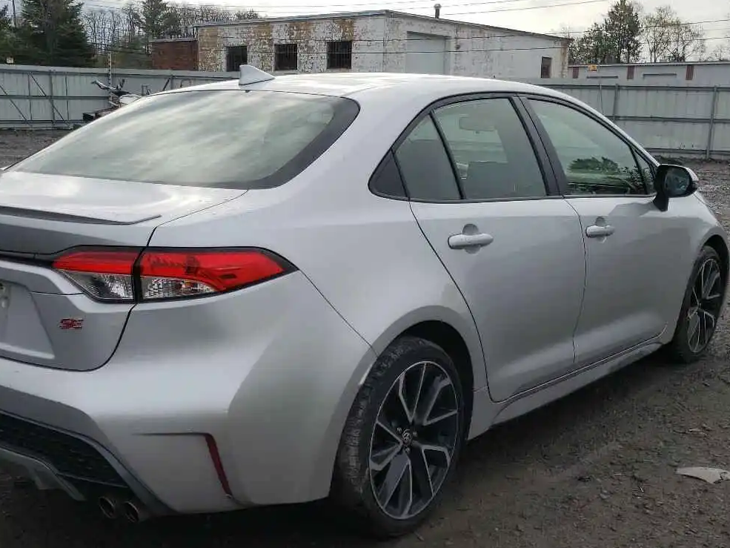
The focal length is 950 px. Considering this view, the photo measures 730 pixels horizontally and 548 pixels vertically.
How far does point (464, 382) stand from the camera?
143 inches

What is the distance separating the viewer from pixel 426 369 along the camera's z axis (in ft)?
11.0

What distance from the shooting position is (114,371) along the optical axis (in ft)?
8.78

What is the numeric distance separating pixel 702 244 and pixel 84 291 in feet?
12.6

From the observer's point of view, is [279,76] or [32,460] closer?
[32,460]

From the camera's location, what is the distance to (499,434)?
4.61 meters

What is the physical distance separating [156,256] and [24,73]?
119ft

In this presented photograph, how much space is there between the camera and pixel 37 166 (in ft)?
11.8

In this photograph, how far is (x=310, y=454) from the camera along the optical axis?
290 cm

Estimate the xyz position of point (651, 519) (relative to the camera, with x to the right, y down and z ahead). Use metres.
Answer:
(1.11, 0.95, 3.66)

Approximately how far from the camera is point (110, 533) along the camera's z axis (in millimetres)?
3403

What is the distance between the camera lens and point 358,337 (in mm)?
2996

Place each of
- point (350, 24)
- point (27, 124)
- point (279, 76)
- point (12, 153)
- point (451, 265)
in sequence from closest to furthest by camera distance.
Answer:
point (451, 265), point (279, 76), point (12, 153), point (27, 124), point (350, 24)

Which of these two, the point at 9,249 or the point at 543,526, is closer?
the point at 9,249

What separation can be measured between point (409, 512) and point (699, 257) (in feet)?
9.45

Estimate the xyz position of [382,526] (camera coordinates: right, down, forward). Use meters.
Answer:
(0.06, 0.89, 3.28)

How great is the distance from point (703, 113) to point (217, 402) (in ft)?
88.6

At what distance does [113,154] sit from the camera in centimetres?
355

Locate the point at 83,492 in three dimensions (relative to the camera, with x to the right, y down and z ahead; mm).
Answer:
(-838, 647, 2756)

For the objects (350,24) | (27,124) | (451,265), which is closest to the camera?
(451,265)

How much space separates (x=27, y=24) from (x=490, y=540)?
57654mm

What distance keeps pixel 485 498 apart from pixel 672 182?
2166 millimetres

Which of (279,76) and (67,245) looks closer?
(67,245)
